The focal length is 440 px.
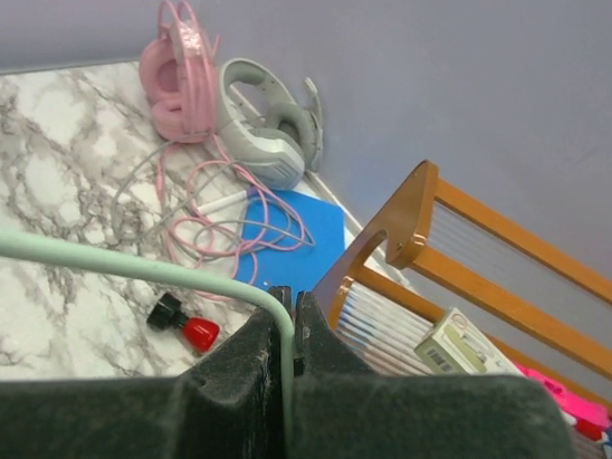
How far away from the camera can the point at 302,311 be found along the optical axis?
4.72 inches

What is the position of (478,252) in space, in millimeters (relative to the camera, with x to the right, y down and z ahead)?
(146, 20, 367)

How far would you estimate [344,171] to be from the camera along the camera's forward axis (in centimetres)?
73.0

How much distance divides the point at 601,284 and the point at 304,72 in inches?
20.72

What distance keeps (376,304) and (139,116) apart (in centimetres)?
47.5

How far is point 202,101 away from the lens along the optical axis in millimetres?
568

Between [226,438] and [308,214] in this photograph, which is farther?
[308,214]

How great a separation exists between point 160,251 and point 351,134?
1.115ft

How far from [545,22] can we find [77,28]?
667 mm

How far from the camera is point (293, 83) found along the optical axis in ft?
2.431

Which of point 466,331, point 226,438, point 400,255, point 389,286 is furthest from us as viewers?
point 389,286

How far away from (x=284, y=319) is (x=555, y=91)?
19.12 inches

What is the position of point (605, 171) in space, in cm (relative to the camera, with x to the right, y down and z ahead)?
(32.5, -6.3, 46.5)

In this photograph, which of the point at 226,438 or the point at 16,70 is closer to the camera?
the point at 226,438

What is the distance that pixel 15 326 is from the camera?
44.0cm

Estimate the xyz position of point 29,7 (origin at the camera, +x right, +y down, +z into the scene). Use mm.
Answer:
(-392, -315, 633)

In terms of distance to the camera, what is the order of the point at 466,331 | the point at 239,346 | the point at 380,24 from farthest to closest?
the point at 380,24 > the point at 466,331 > the point at 239,346

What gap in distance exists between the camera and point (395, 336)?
45.4 cm

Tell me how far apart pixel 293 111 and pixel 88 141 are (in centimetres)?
30.8

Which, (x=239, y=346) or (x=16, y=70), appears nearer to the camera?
(x=239, y=346)

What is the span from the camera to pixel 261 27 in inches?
29.38

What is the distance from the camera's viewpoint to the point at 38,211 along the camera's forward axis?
0.523 m

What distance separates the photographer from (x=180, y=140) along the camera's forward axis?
0.636 meters
